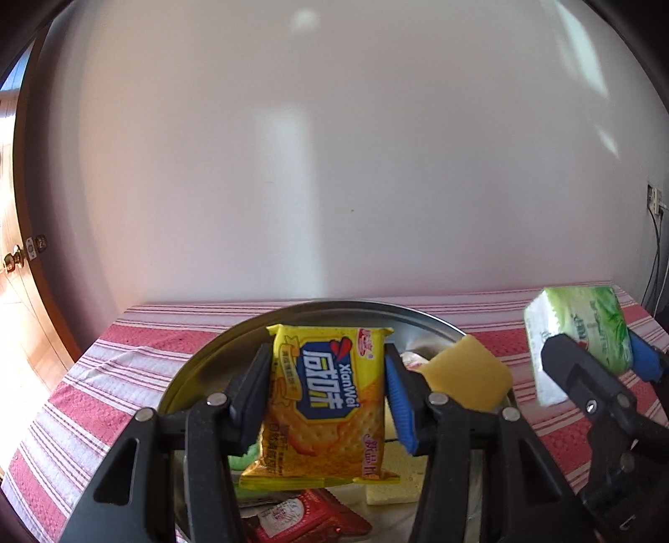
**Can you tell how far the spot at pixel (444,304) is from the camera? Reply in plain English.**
Approximately 14.0 in.

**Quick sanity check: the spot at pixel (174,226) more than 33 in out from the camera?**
no

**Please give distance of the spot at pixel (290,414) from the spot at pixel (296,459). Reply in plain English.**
Roughly 0.7 in in a straight line.

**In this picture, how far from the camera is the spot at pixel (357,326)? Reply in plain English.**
Roughly 9.9 in.

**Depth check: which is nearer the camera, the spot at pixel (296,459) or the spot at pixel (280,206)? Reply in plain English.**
The spot at pixel (296,459), it seems.

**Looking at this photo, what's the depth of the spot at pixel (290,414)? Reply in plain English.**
I'd say 3.4 in.

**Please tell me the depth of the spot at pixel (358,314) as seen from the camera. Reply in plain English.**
9.9 in, roughly.

